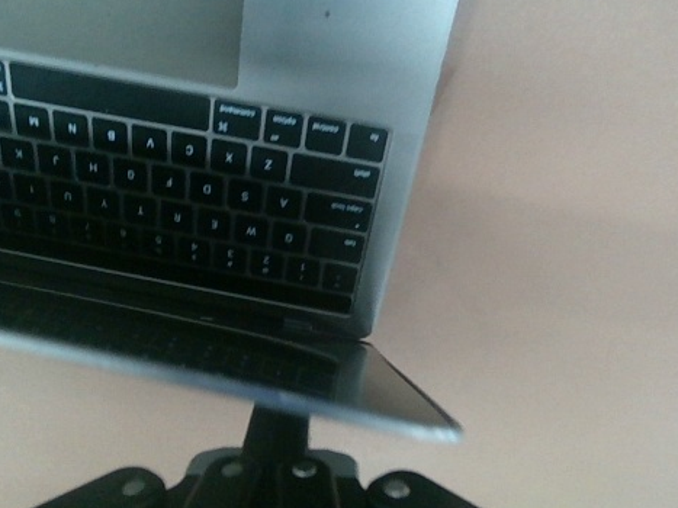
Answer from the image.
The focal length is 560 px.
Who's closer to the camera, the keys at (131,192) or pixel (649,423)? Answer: The keys at (131,192) is nearer the lens.
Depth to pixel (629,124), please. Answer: 9.6 in from the camera.
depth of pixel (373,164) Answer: It's roughly 10.0 in from the lens.
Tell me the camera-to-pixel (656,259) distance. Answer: It's about 10.9 in away.
